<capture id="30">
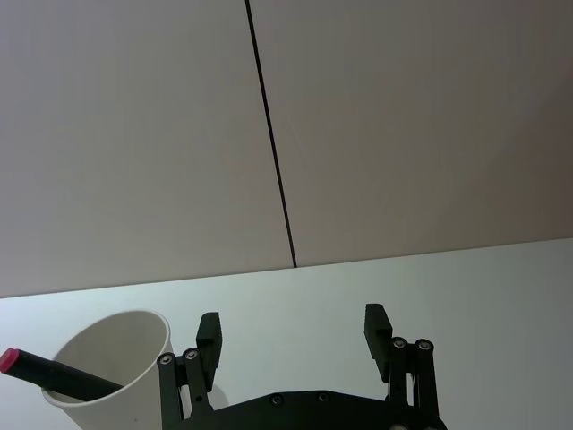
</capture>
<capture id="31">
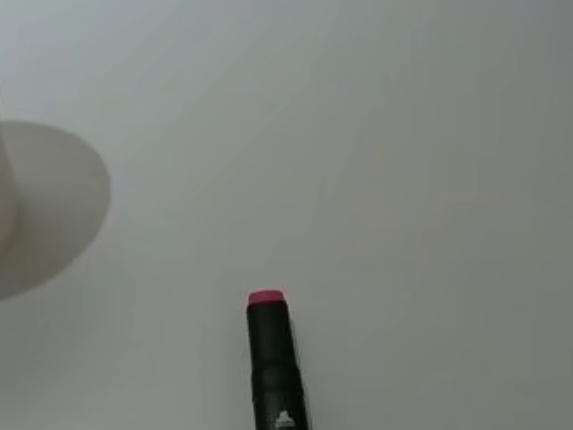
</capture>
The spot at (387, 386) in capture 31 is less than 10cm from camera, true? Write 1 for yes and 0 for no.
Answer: 0
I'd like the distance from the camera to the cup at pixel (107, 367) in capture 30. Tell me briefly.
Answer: 29.1cm.
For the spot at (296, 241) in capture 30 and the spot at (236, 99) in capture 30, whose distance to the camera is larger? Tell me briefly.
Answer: The spot at (296, 241) in capture 30, by depth.
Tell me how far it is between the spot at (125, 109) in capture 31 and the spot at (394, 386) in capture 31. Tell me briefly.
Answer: Approximately 16.9cm.
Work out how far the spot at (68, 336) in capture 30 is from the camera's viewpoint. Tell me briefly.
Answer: The spot at (68, 336) in capture 30 sits about 45.6cm away.
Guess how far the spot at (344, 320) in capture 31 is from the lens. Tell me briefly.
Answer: I'd say 23.7cm.
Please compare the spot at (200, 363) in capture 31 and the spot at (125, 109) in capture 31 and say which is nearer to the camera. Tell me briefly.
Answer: It's the spot at (200, 363) in capture 31.
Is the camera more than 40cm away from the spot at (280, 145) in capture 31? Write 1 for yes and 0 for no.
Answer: 0
